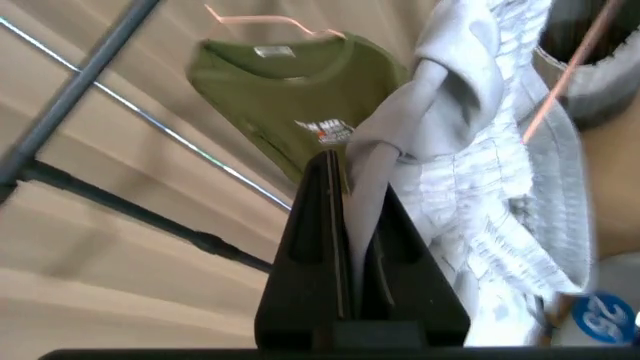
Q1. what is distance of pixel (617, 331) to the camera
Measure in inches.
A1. 26.1 inches

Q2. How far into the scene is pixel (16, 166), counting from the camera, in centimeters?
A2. 36.4 centimeters

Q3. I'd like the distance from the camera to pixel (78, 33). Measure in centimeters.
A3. 48.9 centimeters

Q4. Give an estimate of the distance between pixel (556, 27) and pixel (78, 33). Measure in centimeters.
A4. 128.4 centimeters

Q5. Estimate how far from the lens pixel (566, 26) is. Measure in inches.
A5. 40.6 inches

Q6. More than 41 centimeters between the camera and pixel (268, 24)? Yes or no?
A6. Yes

